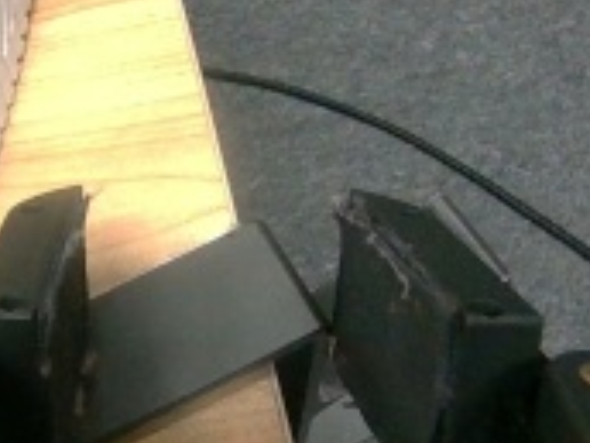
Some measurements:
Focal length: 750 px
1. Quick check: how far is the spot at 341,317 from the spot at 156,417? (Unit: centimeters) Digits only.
3.0
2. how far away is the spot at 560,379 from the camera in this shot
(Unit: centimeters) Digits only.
7.1
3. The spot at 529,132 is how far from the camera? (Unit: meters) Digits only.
0.928
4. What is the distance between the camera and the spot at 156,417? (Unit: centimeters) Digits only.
10.6
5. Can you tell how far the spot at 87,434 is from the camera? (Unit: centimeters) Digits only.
10.3
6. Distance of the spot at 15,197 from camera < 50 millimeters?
no
